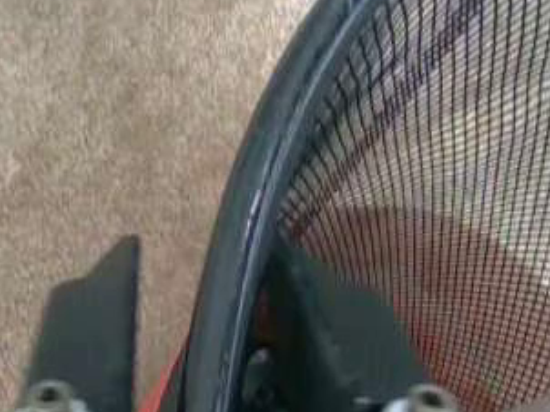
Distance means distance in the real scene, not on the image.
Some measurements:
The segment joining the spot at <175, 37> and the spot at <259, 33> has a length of 63 mm.
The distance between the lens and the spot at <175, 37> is 412 mm.
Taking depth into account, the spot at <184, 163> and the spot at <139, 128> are 34 mm apart.
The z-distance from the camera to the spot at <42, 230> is 336 mm.
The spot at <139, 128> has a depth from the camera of 382 mm.
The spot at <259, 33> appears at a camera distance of 441 mm.
